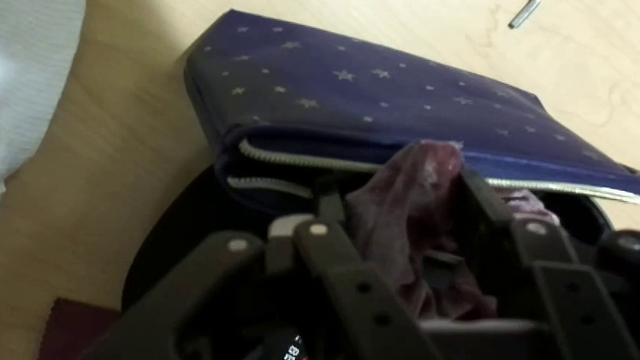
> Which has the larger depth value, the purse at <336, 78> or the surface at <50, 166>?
The more distant is the surface at <50, 166>.
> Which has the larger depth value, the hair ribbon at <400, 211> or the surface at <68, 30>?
The more distant is the surface at <68, 30>.
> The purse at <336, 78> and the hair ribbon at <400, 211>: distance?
Just about 7.0 cm.
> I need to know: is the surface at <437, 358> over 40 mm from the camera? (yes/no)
yes
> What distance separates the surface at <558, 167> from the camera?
18.5 cm from the camera.
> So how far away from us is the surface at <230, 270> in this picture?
I'd estimate 11.0 cm.
